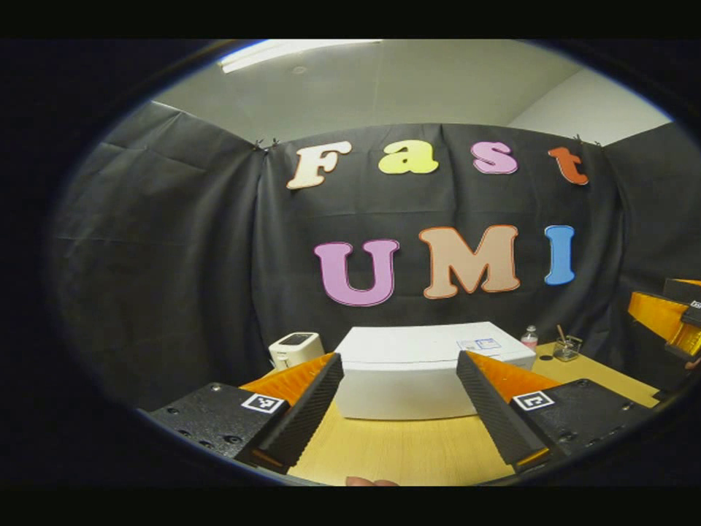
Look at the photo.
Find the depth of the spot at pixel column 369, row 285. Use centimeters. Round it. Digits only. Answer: 83
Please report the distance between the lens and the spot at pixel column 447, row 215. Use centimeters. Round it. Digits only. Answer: 77
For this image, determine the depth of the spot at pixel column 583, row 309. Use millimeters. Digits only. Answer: 557
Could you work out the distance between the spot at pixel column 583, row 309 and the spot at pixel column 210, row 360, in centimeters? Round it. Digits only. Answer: 148
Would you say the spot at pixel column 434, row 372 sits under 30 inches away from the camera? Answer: yes
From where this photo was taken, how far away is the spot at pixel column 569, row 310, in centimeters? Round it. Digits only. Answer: 60
